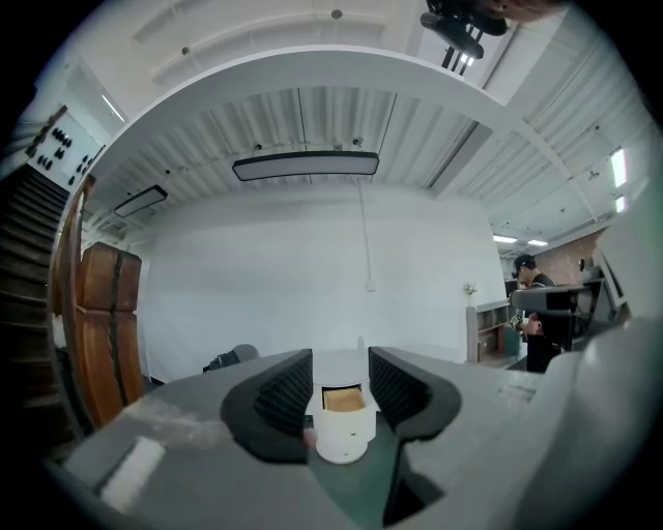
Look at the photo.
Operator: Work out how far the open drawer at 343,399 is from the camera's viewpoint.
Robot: 81.8 cm
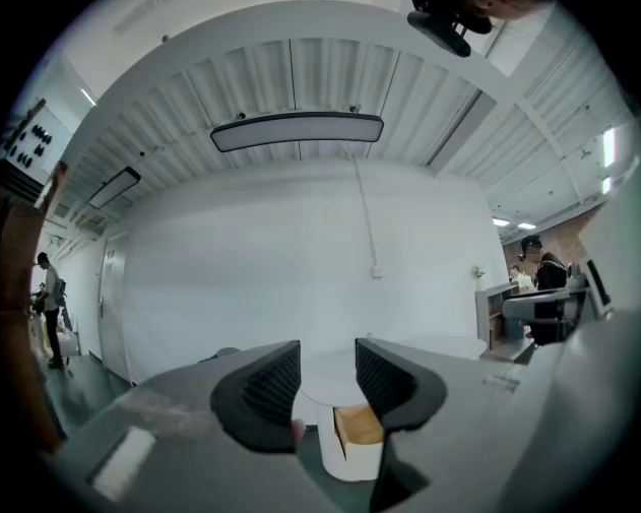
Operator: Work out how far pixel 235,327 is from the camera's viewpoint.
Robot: 106.8 cm
